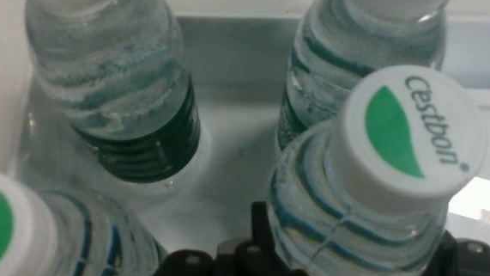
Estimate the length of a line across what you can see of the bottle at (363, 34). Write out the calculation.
Actual span ≈ 5.1 cm
Endpoints: (302, 20), (444, 54)
Span in pixels = √((444 - 302)² + (54 - 20)²) = 146 px
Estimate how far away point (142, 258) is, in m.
0.18
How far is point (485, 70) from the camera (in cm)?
31.0
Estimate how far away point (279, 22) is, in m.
0.27
